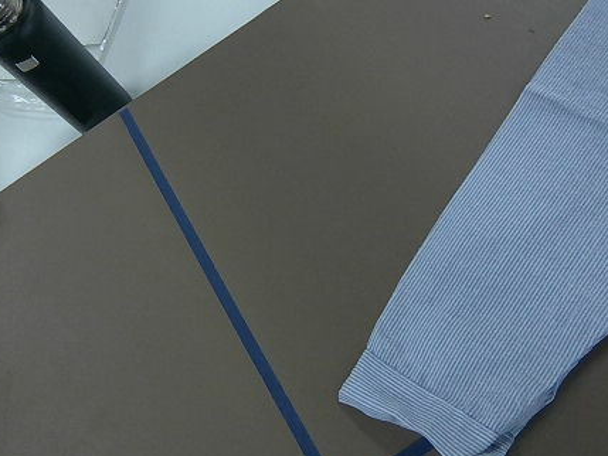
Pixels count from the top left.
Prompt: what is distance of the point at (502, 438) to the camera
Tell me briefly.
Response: The depth of the point at (502, 438) is 43.4cm.

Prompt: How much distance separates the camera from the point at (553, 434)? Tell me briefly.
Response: From the viewpoint of this photo, the point at (553, 434) is 43.4cm away.

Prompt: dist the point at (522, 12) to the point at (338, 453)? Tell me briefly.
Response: Taking depth into account, the point at (522, 12) and the point at (338, 453) are 38.3cm apart.

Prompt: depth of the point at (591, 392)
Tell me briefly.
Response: The camera is separated from the point at (591, 392) by 43.6cm.

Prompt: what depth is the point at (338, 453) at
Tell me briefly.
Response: Measured from the camera, the point at (338, 453) is 46.4cm away.

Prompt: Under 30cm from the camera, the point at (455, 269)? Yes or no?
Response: No.

